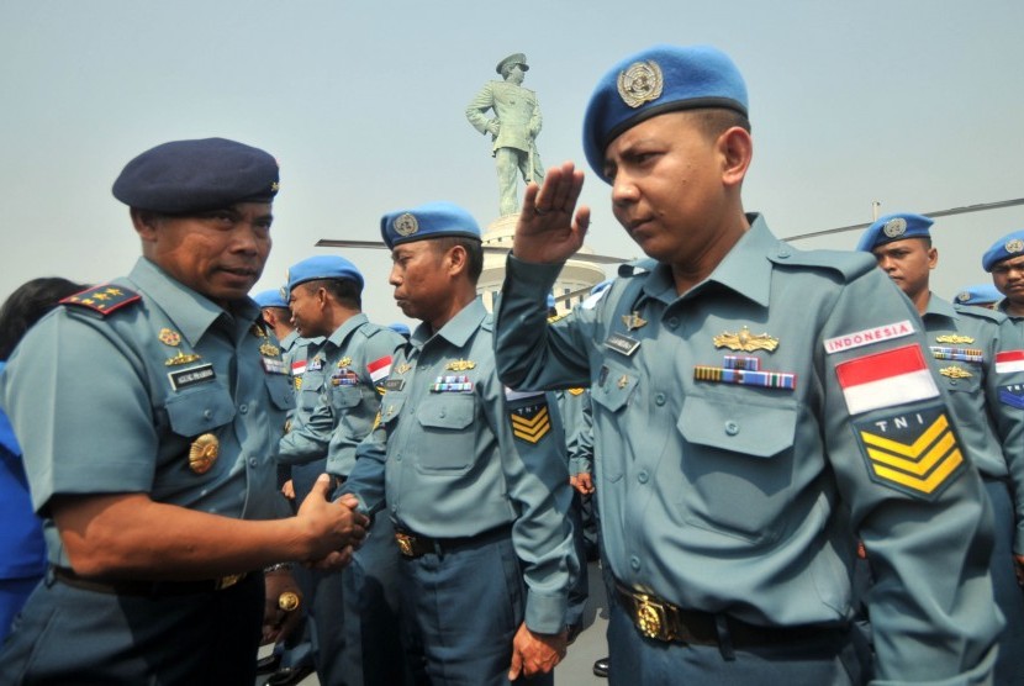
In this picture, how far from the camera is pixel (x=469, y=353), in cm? Close to 159.1 centimeters.
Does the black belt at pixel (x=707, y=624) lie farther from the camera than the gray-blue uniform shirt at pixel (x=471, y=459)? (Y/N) N
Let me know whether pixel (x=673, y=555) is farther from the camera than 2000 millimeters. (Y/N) N
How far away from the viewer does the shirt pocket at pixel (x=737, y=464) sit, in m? Looks like 0.871 meters.
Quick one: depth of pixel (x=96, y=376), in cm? Roughly 92.0 centimeters from the viewpoint.
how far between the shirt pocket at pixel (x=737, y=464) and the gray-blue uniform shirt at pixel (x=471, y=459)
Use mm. 703 millimeters or so.
